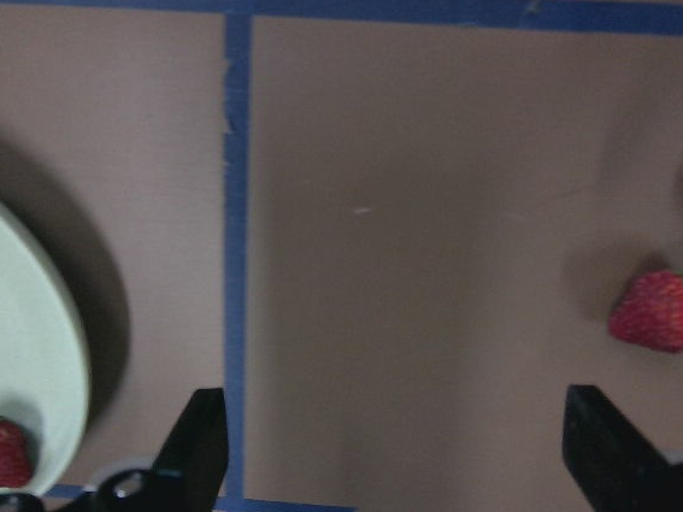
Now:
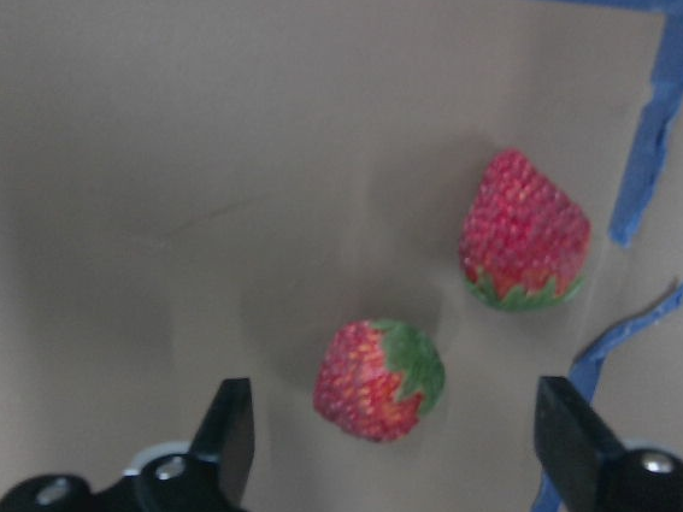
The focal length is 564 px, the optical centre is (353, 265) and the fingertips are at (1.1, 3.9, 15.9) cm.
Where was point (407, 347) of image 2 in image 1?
out of view
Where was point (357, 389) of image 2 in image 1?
[670, 314]
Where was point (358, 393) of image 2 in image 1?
[671, 316]
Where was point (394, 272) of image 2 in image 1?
[680, 236]
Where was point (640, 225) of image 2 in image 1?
out of view
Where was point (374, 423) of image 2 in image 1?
[679, 338]
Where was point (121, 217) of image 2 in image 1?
[498, 201]
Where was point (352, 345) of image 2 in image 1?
[661, 285]
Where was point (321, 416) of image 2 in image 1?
[613, 336]
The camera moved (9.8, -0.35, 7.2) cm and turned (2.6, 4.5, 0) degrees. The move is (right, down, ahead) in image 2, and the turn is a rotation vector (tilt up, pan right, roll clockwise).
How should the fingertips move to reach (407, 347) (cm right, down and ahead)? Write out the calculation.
In image 1: out of view, so can't triangulate
Estimated depth ~ 14.3 cm
Right of the camera = (x - centre x) * depth / focal length = (407 - 353) * 14.3 / 564 = 1.4 cm
Down from the camera = (y - centre y) * depth / focal length = (347 - 265) * 14.3 / 564 = 2.1 cm
From the fingertips = (right, down, depth) - fingertips = (1.4, 2.1, 14.3) - (1.1, 3.9, 15.9) = (0.3, -1.8, -1.6) cm
Between the fingers? no
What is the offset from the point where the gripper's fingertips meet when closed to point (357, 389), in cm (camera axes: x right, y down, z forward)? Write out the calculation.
In image 1: (670, 314)
Lens distortion: small
Without the rotation = (670, 314) rotated by (-2.6, -4.5, 0) degrees = (615, 337)
Disparity in x = 615 - 357 = 258 px
Pixels from centre = 615 - 353 = 262 px
Depth = (focal length * move right - pixels from centre * move ahead) / disparity = (564 * 9.8 - 262 * 7.2) / 258 = (5527.2 - 1886.4) / 258 = 3640.8 / 258 = 14.1 cm
Right of the camera = (x - centre x) * depth / focal length = (357 - 353) * 14.1 / 564 = 0.1 cm
Down from the camera = (y - centre y) * depth / focal length = (389 - 265) * 14.1 / 564 = 3.1 cm
From the fingertips = (right, down, depth) - fingertips = (0.1, 3.1, 14.1) - (1.1, 3.9, 15.9) = (-1.0, -0.8, -1.8) cm
Between the fingers? maybe
